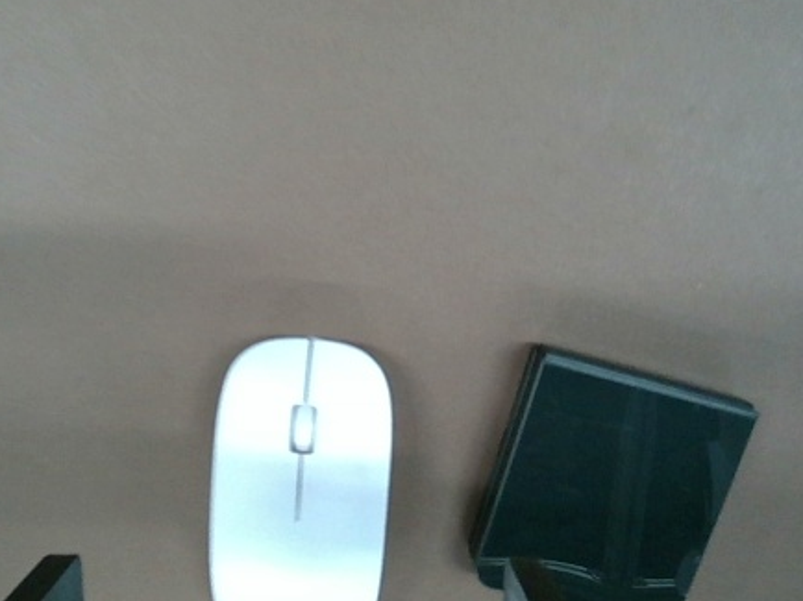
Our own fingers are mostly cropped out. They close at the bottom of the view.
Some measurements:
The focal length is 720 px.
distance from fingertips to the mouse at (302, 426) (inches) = 2.7
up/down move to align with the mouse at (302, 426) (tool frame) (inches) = up by 1.0
